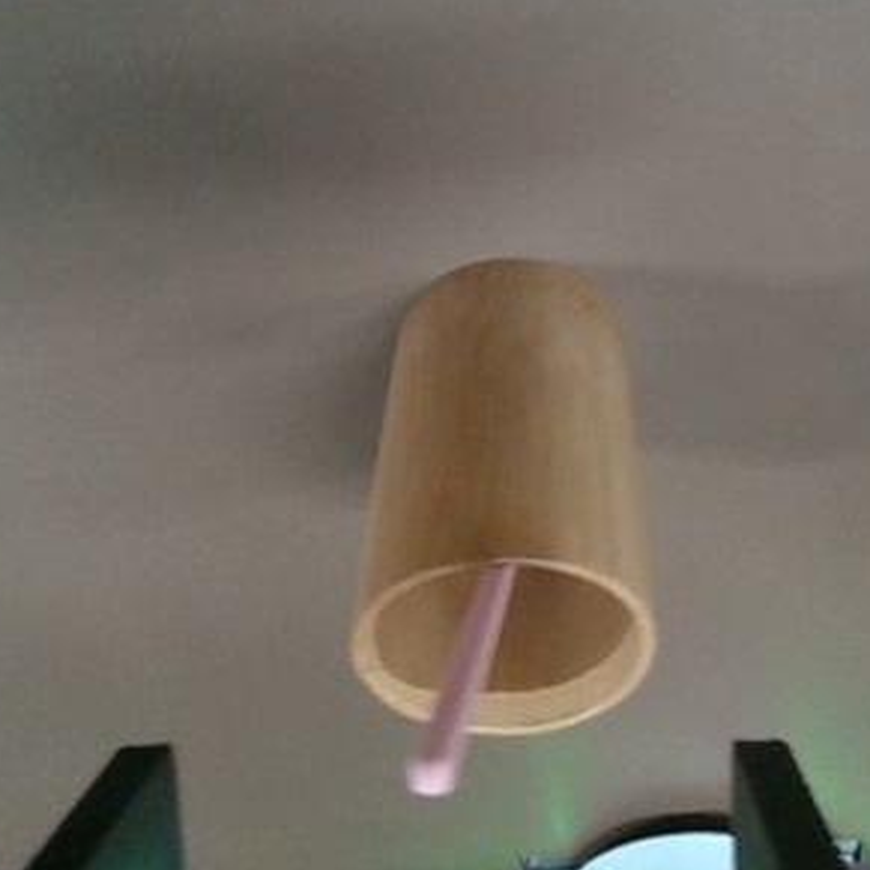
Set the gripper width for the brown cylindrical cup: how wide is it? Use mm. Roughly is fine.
76 millimeters
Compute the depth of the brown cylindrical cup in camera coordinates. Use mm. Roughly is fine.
302 millimeters
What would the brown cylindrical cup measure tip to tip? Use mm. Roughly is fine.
149 millimeters
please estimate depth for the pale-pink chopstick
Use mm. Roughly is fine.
248 millimeters
